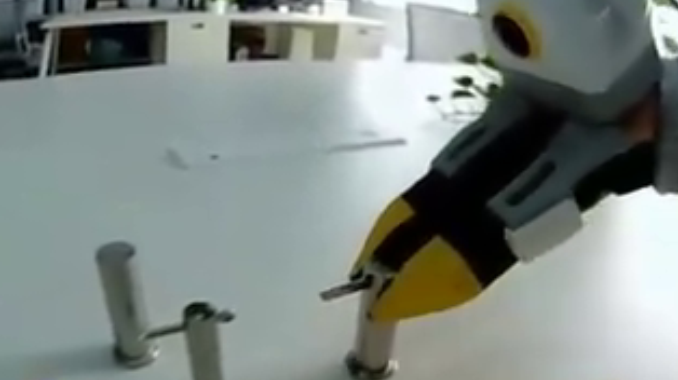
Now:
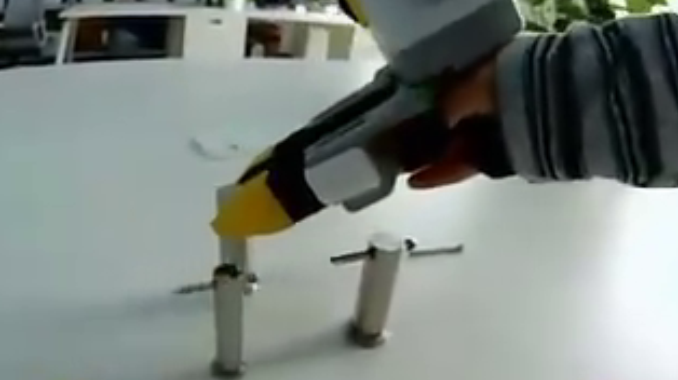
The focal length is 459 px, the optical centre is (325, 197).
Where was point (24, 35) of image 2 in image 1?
[8, 48]
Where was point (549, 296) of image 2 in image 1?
[558, 305]
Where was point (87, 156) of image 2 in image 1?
[64, 174]
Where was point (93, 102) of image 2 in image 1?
[72, 116]
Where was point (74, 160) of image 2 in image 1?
[50, 180]
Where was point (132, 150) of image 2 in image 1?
[111, 165]
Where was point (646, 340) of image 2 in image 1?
[661, 345]
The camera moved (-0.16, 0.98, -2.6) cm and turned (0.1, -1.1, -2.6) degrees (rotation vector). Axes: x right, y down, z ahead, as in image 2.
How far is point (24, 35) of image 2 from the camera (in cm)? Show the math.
Match in image 1: (8, 48)
Lens distortion: too large to triangulate
Estimated depth ≈ 363.7 cm
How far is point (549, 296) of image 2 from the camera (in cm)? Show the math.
Match in image 1: (558, 305)
Lens distortion: too large to triangulate
Estimated depth ≈ 32.0 cm
